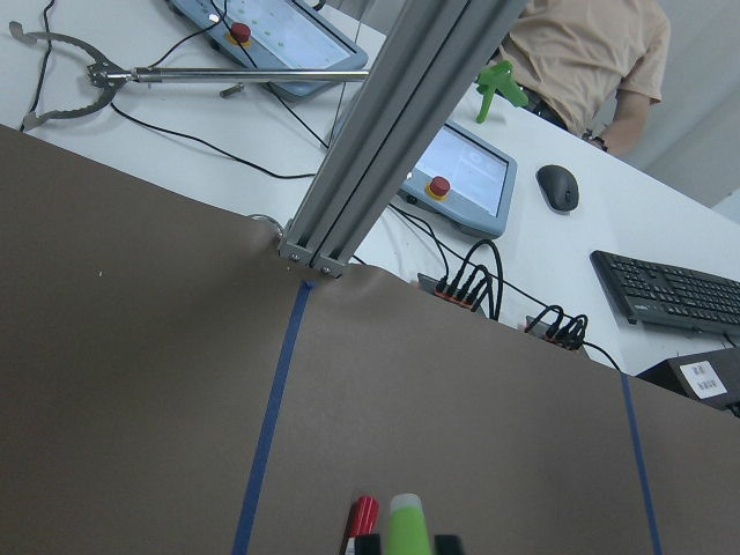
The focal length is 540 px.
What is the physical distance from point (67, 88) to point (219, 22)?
0.26 m

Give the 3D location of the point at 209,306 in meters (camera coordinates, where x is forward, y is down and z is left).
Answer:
(0.455, 0.023, 0.136)

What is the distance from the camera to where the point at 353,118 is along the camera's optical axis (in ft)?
1.31

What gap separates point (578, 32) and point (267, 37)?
1.04 m

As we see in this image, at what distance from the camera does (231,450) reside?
39.7 centimetres

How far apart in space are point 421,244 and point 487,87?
1.356 ft

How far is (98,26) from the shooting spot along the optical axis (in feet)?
2.43

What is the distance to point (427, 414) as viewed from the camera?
1.611 feet

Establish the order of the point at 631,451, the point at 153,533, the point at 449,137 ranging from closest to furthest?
the point at 153,533 → the point at 631,451 → the point at 449,137

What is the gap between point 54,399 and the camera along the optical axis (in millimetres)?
364

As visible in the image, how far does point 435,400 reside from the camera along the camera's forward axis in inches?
19.81

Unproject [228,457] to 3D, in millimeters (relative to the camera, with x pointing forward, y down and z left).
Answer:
(393, 130, 104)

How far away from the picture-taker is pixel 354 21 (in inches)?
41.45

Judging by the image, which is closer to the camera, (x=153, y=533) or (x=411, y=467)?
(x=153, y=533)

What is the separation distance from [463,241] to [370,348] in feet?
1.21

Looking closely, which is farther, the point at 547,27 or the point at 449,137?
the point at 547,27

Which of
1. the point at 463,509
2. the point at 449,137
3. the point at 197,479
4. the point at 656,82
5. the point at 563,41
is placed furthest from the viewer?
the point at 656,82

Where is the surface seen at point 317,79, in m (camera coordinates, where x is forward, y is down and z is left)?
(0.813, -0.304, 0.080)

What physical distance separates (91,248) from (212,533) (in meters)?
0.24

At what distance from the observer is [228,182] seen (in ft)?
2.26

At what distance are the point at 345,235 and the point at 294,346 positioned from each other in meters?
0.11

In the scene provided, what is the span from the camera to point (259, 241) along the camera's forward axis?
515 millimetres

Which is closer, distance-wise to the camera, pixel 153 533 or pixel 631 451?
pixel 153 533
